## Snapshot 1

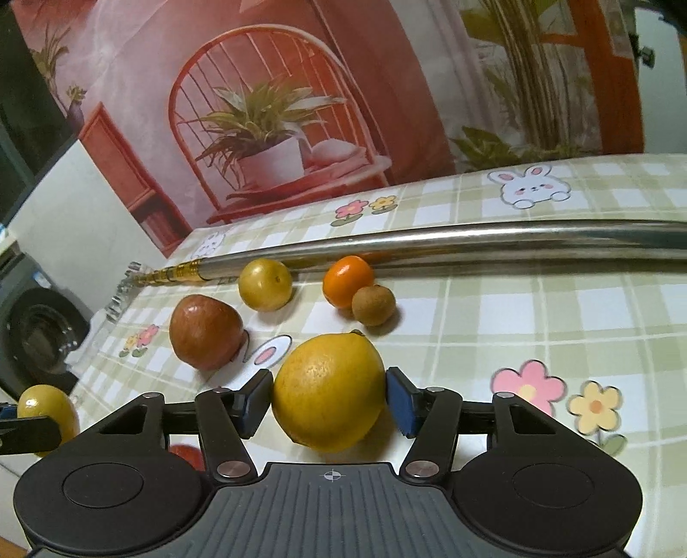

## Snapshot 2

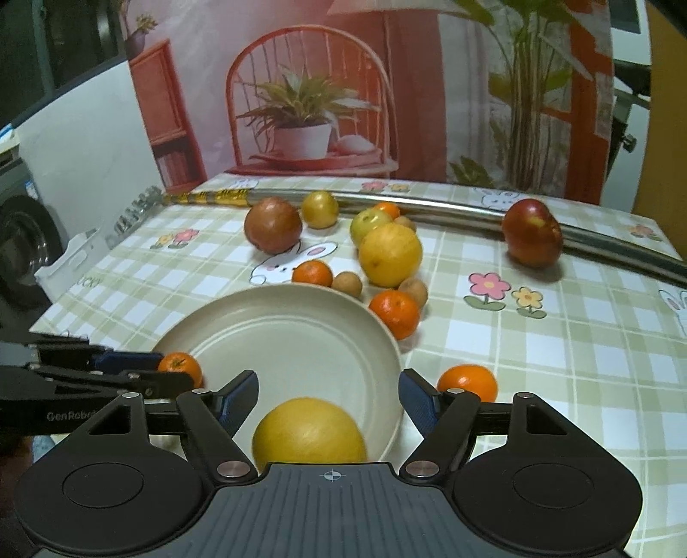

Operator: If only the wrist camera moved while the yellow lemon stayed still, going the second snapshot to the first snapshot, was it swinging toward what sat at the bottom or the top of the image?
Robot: The top
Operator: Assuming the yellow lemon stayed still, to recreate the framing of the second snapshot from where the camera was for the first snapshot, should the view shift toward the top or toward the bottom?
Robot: Toward the bottom
